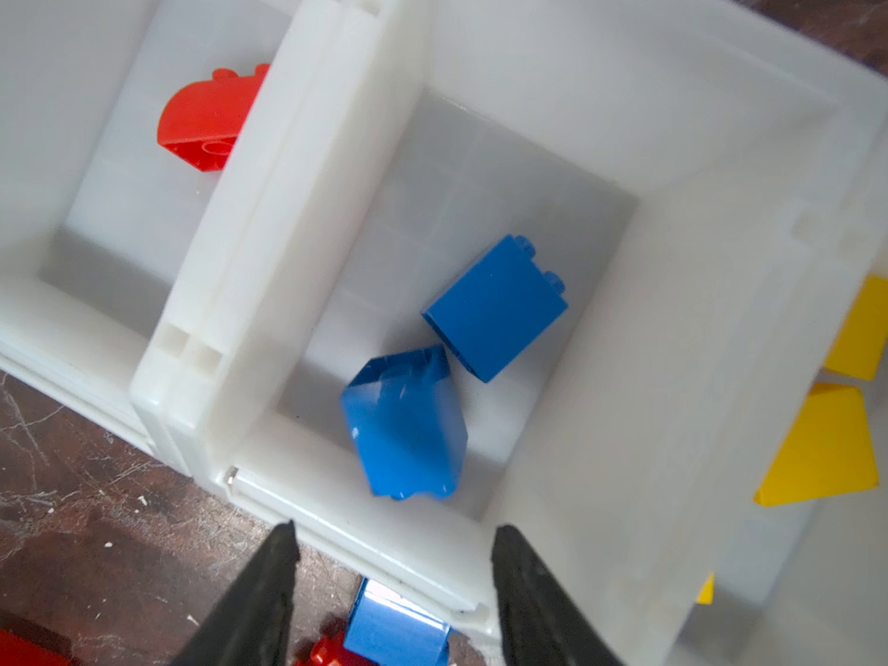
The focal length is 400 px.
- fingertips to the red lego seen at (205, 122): 5.5 inches
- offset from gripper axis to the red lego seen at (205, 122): left 2.5 inches, up 3.2 inches
